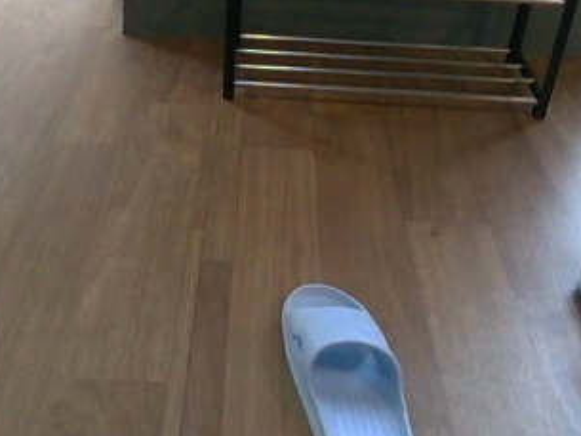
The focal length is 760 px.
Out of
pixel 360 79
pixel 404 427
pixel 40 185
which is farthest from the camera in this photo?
pixel 360 79

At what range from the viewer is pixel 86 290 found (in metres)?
0.815

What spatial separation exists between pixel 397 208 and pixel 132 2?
2.255 feet

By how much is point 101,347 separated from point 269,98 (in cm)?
56.5

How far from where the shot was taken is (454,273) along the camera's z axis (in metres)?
0.889

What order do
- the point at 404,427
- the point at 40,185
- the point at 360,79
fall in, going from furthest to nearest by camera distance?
the point at 360,79
the point at 40,185
the point at 404,427

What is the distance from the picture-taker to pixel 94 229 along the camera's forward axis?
89.7 centimetres

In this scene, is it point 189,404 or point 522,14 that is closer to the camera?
point 189,404

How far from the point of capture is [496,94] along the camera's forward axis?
125.1 cm

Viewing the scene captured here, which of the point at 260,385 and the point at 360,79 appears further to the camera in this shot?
the point at 360,79

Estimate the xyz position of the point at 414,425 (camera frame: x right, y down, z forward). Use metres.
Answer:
(0.112, 0.189, 0.733)

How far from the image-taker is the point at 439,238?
36.73 inches

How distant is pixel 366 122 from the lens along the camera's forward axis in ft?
3.769

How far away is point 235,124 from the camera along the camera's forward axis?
1116 mm

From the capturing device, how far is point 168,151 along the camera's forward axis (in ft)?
3.428

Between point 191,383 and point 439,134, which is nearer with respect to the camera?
point 191,383

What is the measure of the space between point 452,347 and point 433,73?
0.635 m

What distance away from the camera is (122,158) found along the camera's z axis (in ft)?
3.360

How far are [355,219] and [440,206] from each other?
0.388 ft

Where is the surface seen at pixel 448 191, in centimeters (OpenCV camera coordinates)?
(20.4, -3.7, 101.7)

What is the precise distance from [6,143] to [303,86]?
0.478 meters

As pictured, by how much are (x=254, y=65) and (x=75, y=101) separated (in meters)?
0.317

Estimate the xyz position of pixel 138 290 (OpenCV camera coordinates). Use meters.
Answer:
(-0.165, 0.078, 0.822)
